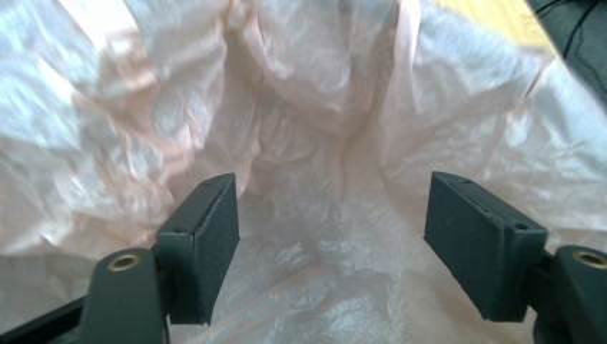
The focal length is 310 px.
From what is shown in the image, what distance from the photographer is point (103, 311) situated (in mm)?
52

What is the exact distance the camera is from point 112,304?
5.3cm

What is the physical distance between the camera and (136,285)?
57 mm

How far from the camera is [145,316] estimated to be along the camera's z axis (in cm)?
5.1

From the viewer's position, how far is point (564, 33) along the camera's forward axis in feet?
4.219

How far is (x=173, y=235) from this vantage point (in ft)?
0.222

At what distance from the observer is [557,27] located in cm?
129.0

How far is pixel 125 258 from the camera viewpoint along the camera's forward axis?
0.217ft

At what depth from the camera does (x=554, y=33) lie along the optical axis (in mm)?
1282
